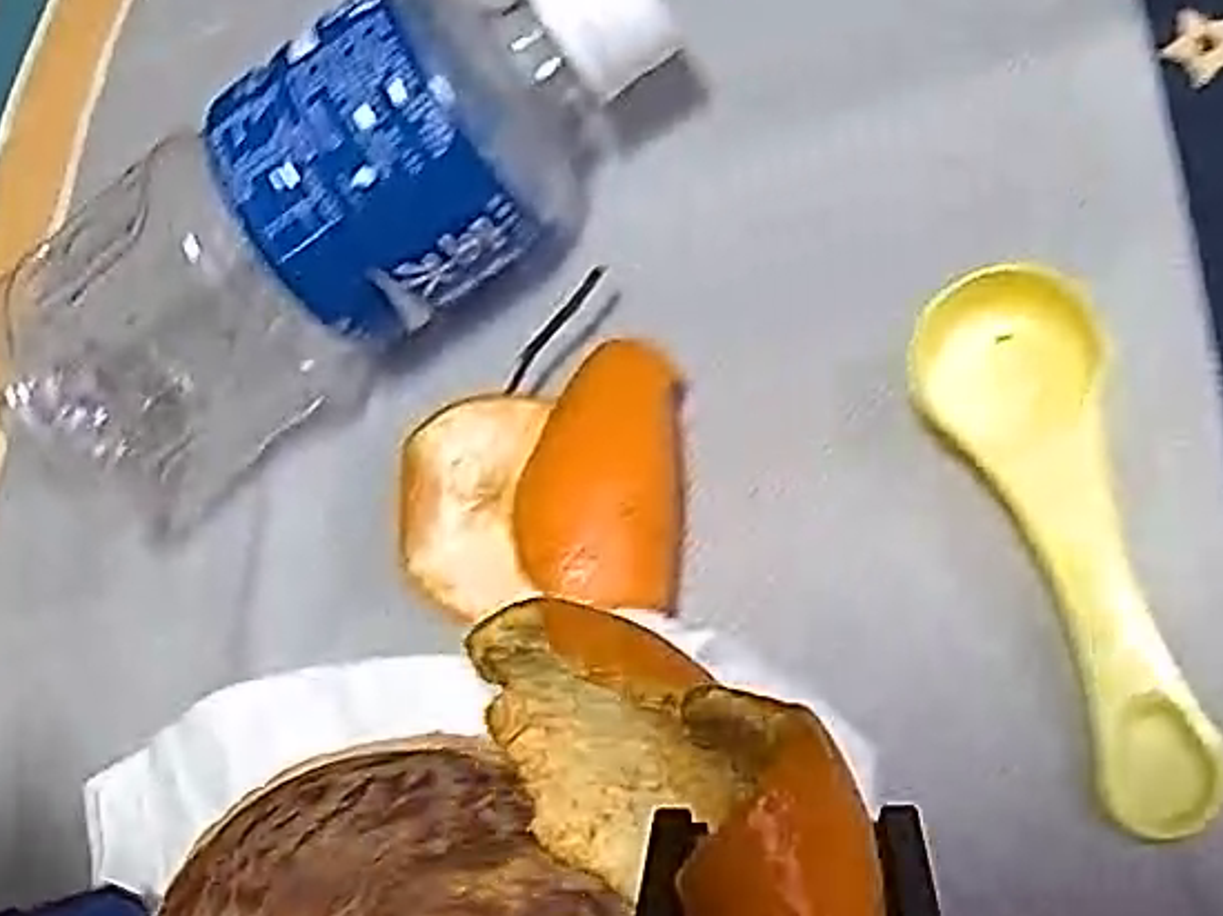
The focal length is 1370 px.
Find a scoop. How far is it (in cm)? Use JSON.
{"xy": [1088, 523], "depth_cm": 20.9}
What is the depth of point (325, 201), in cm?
24.0
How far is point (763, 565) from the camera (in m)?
0.238
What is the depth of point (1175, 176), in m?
0.235
